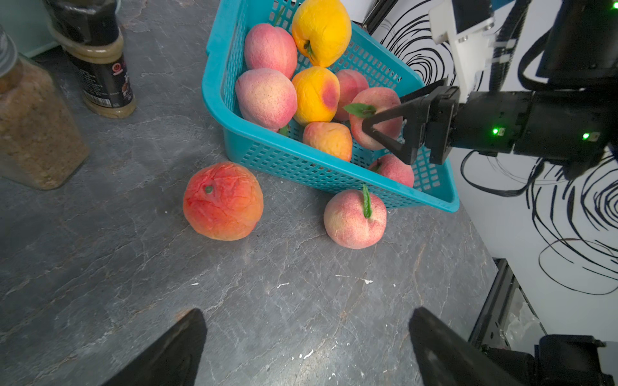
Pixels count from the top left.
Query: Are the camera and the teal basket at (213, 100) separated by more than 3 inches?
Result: Yes
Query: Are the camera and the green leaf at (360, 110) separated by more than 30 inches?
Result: No
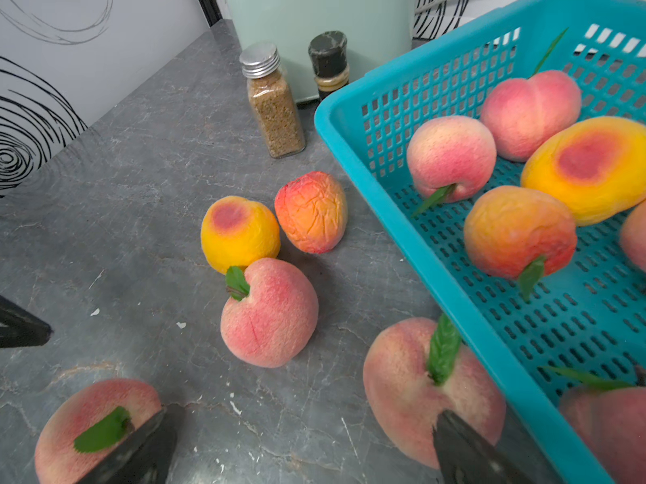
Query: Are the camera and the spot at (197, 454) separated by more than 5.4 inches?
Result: Yes
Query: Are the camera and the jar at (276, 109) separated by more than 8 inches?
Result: Yes
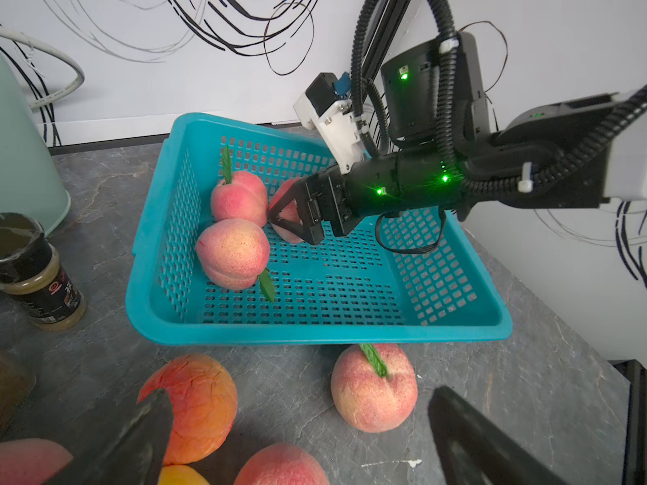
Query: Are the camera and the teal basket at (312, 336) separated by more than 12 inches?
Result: No
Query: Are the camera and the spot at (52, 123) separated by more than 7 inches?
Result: Yes
